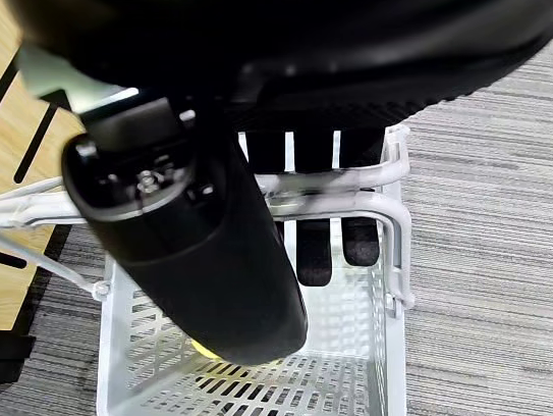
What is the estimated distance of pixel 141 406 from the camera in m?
0.311

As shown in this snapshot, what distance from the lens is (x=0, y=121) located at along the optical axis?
48.8 cm

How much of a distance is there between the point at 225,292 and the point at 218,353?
28 mm

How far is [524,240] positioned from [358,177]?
2.248 feet

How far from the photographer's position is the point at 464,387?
0.499m

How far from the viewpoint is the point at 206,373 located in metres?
0.357

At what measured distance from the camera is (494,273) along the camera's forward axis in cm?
57.5

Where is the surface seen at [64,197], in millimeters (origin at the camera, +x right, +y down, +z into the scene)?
(-100, -5, 150)

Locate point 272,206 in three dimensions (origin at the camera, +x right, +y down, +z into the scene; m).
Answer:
(-0.001, -0.001, 0.112)

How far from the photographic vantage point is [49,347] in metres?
0.593

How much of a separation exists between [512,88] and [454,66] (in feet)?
3.107

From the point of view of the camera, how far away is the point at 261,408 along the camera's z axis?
1.007ft

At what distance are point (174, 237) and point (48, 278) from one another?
2.504 ft

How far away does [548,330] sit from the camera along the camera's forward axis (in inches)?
20.63

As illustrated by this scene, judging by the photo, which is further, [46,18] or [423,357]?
[423,357]

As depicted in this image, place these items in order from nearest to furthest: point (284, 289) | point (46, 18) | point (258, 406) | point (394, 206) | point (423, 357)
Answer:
1. point (46, 18)
2. point (284, 289)
3. point (394, 206)
4. point (258, 406)
5. point (423, 357)

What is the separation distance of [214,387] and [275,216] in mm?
311

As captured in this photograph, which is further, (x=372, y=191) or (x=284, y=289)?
(x=372, y=191)

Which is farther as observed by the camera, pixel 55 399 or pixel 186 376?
pixel 55 399

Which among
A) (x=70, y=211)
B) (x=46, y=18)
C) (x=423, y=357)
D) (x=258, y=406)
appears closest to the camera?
(x=46, y=18)

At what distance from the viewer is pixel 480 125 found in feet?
2.365

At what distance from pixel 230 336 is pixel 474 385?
0.615 meters

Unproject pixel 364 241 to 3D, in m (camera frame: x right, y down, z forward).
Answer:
(0.036, 0.014, 0.124)
